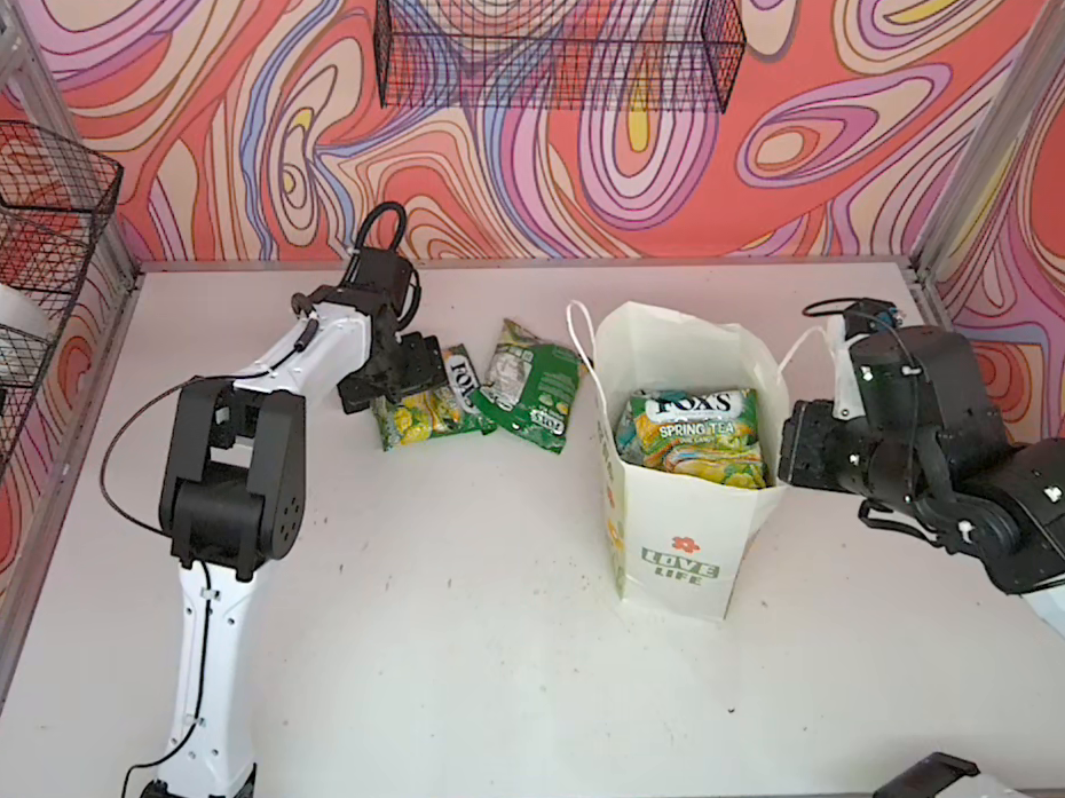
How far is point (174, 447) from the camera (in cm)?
61.9
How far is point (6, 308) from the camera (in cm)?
74.3
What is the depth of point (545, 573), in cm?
93.1
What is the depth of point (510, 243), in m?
1.264
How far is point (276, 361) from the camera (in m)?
0.677
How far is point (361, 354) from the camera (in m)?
0.793
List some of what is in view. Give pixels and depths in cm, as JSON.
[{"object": "crumpled green candy bag", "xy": [530, 390], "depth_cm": 104.5}]
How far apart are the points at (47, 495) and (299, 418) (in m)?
0.597
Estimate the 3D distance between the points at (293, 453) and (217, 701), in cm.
19.6
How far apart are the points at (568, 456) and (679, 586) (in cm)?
25.2
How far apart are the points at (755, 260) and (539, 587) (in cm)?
63.9
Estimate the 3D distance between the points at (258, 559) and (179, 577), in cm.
6.3
